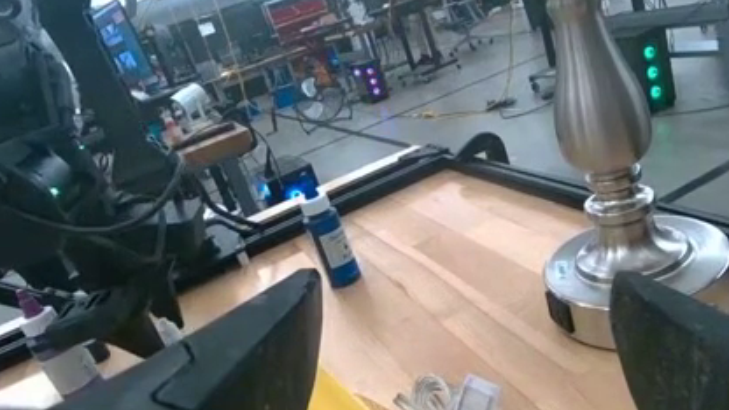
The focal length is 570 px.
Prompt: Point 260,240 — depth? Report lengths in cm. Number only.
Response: 76.0

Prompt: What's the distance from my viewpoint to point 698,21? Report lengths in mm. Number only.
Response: 2816

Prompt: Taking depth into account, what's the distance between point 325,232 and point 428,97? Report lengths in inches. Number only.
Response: 147.8

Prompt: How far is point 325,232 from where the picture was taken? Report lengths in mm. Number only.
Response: 573

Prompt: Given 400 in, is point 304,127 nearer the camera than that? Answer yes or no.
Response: Yes

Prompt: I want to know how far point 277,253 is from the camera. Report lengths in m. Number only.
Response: 0.741

